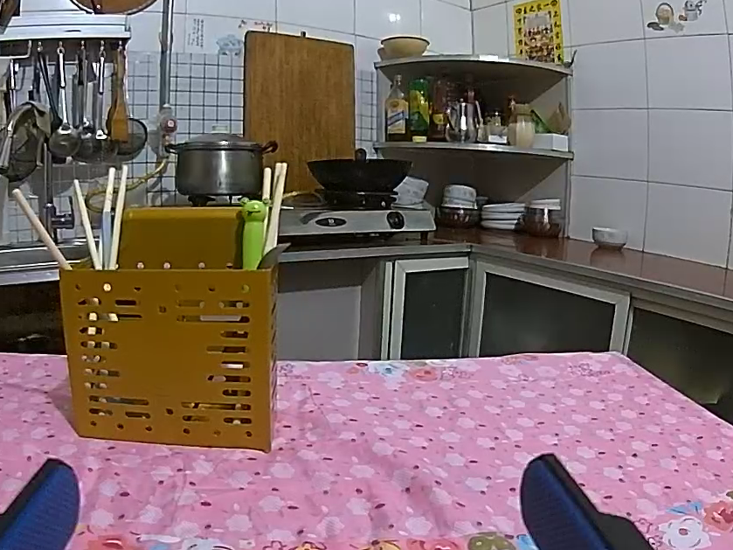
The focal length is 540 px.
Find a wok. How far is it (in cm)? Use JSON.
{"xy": [341, 175], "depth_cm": 152.9}
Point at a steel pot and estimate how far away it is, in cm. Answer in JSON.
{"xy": [215, 163], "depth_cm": 135.8}
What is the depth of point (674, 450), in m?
0.332
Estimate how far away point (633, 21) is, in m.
1.387
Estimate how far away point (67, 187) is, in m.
1.501
